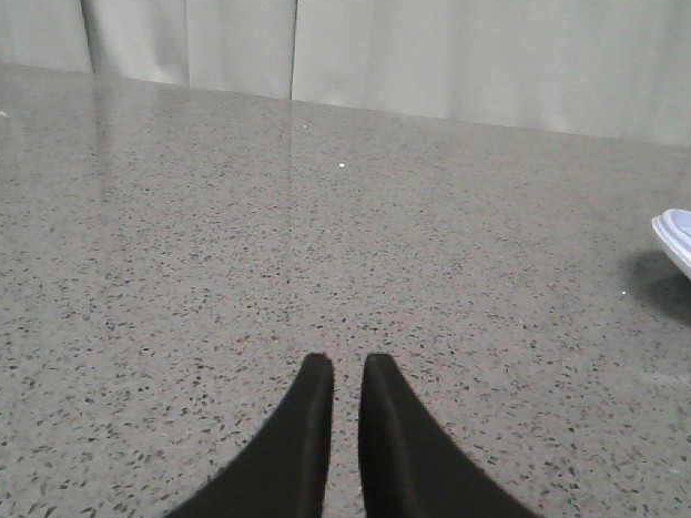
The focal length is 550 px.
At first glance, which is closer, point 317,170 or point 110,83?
point 317,170

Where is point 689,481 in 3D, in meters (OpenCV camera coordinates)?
(0.121, 0.078, 0.195)

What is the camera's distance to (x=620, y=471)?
197 mm

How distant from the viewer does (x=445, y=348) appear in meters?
0.248

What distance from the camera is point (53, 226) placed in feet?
1.031

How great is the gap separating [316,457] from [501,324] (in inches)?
8.17

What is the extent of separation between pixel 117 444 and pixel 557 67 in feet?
1.812

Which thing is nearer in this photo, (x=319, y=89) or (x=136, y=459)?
(x=136, y=459)

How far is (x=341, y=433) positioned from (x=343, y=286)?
0.097 metres

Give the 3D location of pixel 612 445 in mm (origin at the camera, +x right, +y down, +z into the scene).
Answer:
(100, 69, 208)

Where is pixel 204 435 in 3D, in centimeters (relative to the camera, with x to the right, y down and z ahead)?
(-4.9, 6.1, 19.5)

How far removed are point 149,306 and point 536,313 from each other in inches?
7.44

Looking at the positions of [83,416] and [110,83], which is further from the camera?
[110,83]

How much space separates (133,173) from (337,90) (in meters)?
0.285

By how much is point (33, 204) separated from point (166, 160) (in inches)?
4.28

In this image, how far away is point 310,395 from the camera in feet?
0.306

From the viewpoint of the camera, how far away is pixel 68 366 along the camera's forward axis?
0.219m

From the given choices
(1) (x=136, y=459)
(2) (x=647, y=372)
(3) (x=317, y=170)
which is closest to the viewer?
(1) (x=136, y=459)

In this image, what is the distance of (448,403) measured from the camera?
0.219 metres

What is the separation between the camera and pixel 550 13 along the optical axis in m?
0.548

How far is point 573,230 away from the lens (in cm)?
37.0

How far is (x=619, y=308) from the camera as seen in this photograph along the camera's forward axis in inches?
11.37

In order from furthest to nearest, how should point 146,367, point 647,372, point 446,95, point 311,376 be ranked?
point 446,95
point 647,372
point 146,367
point 311,376
